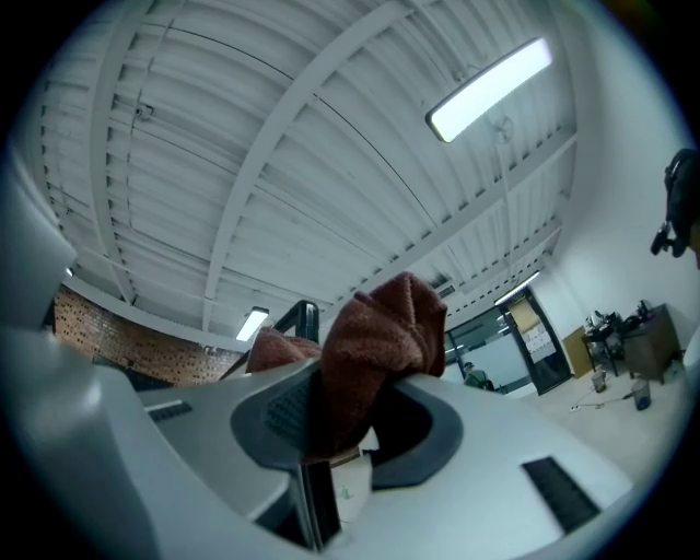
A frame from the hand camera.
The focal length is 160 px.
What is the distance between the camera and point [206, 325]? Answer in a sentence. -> Point [206, 325] sits 7.3 feet from the camera.
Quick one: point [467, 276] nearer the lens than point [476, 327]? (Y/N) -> Y
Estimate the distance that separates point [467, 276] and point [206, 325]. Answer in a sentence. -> distance from point [467, 276] to point [206, 325] is roughly 15.1 feet
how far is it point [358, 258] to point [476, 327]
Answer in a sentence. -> As the crow flies, point [358, 258] to point [476, 327] is 12.9 feet.
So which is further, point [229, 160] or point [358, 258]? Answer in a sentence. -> As for point [229, 160] and point [358, 258], the farther away is point [358, 258].
